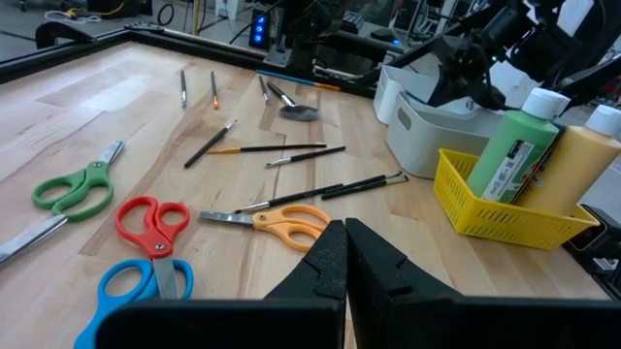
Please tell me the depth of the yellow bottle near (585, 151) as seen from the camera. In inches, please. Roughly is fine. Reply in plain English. The distance from the camera to the yellow bottle near (585, 151) is 12 inches.
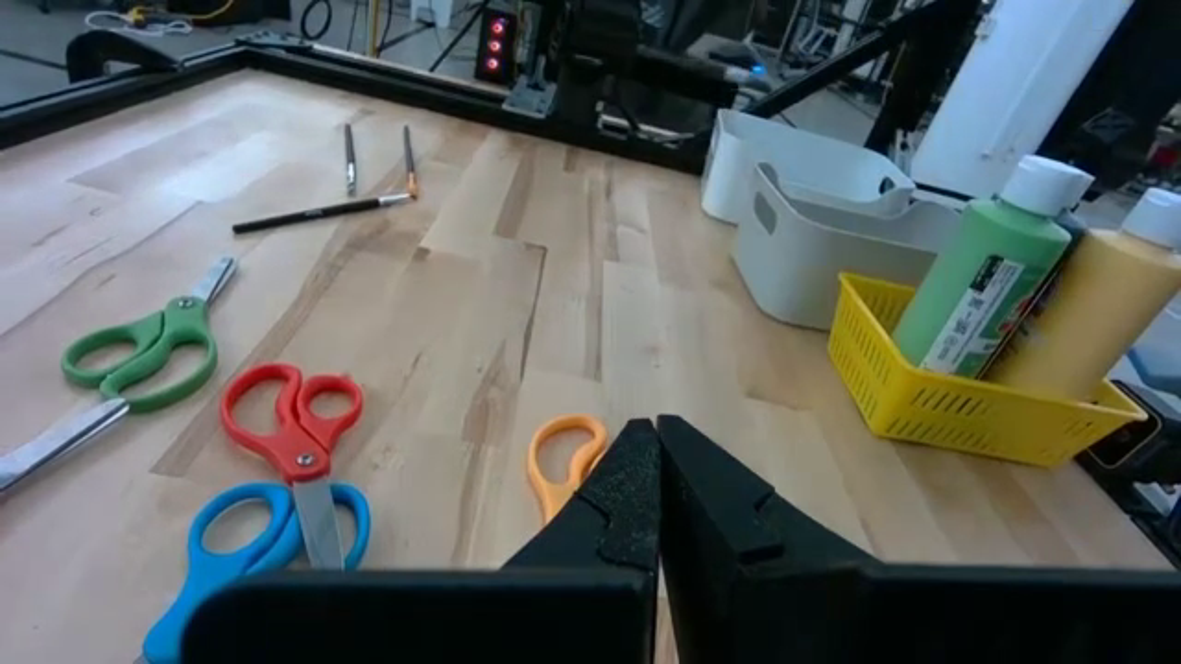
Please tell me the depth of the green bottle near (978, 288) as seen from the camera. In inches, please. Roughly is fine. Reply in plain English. The distance from the camera to the green bottle near (978, 288) is 12 inches.
